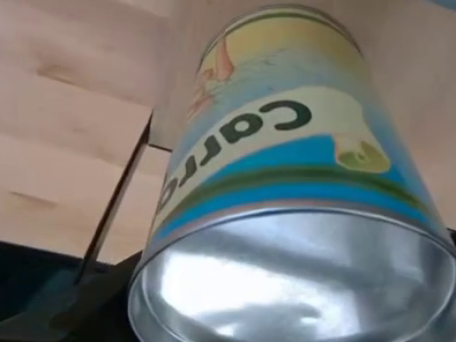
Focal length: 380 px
the carrot can at (296, 199) distance from viewpoint = 6 centimetres
